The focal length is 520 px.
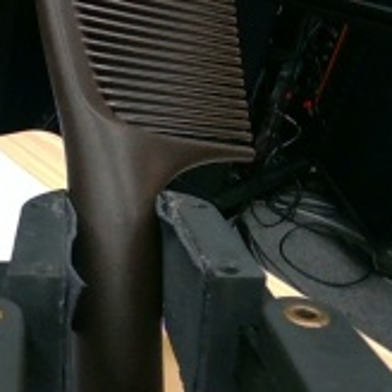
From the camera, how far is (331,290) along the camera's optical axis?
5.105ft

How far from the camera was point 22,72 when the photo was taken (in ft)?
3.84

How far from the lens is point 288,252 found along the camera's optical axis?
65.86 inches

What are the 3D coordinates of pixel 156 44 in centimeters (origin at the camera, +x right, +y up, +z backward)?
(-0.9, 3.4, -11.8)

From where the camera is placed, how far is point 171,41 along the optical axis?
0.12m

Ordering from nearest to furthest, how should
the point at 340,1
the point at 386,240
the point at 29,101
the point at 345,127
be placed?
the point at 340,1
the point at 29,101
the point at 386,240
the point at 345,127

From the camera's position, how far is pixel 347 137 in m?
1.80

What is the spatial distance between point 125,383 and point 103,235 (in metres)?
0.03

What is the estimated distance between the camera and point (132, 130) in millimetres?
103

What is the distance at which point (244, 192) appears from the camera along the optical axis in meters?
1.73

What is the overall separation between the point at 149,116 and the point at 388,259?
5.755 feet

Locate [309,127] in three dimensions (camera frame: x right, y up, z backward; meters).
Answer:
(0.364, 0.228, -1.889)

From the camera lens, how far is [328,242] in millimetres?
1785

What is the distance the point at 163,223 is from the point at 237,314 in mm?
26

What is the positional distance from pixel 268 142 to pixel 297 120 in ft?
0.43

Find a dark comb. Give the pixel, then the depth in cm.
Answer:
(127, 158), 10.1 cm

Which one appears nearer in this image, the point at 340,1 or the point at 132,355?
the point at 132,355

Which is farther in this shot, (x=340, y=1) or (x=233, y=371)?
(x=340, y=1)
